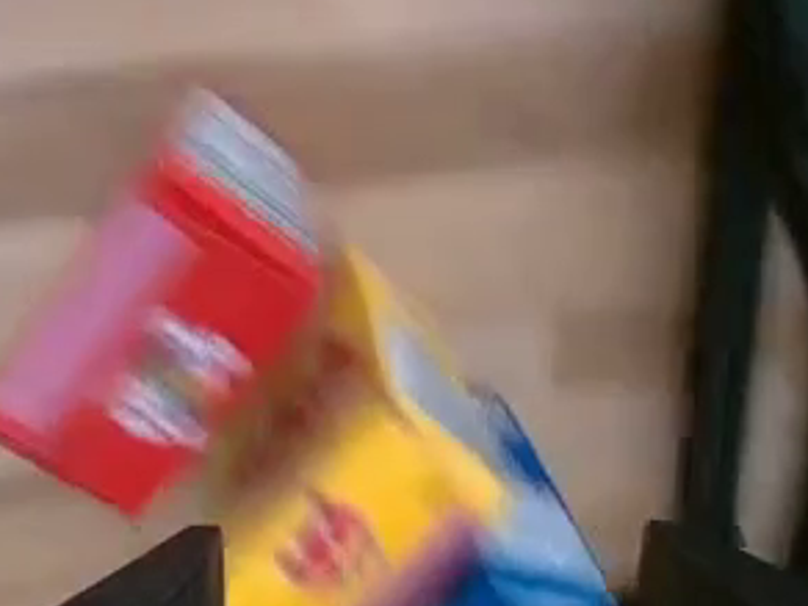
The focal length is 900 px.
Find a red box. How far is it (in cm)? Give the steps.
Position in the image: (178, 311)
Edge pixels: (81, 252), (255, 379)
Size in the image = √((255 − 81)² + (379 − 252)²) = 215 px
Physical size ≈ 4.3 cm
Distance from the camera = focal length × physical size ÷ size in the image = 900 × 4.3 ÷ 215 = 18.0 cm
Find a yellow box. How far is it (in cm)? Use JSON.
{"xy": [361, 488], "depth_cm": 19.9}
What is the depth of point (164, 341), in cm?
18.1
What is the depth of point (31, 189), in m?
0.28
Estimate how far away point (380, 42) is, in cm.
27.1
